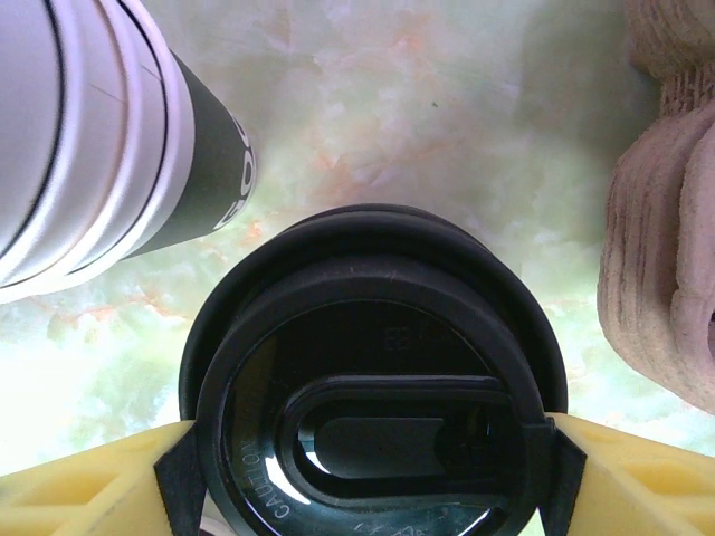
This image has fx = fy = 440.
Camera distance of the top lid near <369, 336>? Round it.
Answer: 8 centimetres
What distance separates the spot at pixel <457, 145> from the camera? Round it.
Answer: 21 centimetres
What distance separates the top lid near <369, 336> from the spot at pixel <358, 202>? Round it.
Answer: 14 centimetres
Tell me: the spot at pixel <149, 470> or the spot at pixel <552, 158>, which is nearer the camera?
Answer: The spot at pixel <149, 470>
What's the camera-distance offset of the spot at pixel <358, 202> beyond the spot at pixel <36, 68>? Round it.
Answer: 15 centimetres
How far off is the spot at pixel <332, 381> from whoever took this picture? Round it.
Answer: 8 centimetres
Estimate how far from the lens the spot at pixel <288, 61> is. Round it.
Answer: 21 centimetres
